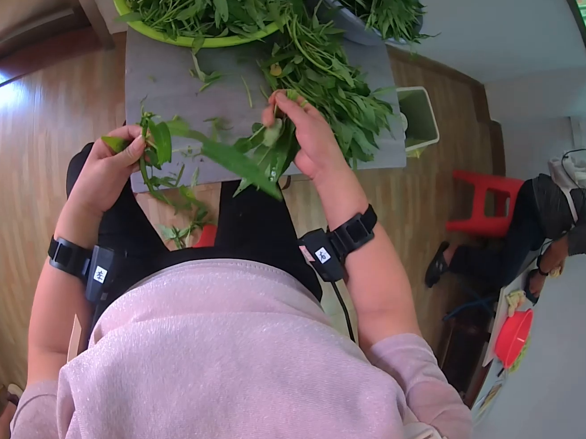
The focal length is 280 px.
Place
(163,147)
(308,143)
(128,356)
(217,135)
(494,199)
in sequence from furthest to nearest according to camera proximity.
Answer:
(494,199) → (217,135) → (308,143) → (163,147) → (128,356)

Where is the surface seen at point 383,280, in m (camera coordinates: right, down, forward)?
(0.115, 0.076, 0.328)

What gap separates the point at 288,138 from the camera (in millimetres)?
345

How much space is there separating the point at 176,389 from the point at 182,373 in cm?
1.3

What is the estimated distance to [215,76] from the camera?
41.3cm

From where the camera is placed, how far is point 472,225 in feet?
4.11

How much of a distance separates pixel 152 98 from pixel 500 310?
60.94 inches

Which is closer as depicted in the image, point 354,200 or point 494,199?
point 354,200

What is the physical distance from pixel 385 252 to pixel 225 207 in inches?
12.05

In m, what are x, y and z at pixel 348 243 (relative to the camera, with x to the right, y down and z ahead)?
(0.070, 0.029, 0.337)

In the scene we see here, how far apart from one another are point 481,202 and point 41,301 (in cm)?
170.9

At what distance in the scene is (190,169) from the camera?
0.42m

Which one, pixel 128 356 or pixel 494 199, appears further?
pixel 494 199

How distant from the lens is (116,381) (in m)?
0.13

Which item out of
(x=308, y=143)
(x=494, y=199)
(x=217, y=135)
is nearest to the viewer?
(x=308, y=143)

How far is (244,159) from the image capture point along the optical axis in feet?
0.89

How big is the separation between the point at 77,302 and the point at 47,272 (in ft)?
0.17

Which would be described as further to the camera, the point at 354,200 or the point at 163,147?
the point at 354,200

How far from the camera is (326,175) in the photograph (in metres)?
0.34

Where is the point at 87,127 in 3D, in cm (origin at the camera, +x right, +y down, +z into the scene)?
(-68.5, -32.6, 70.1)

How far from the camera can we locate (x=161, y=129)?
211 millimetres

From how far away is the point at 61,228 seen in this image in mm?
229

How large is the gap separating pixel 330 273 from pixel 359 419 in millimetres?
196
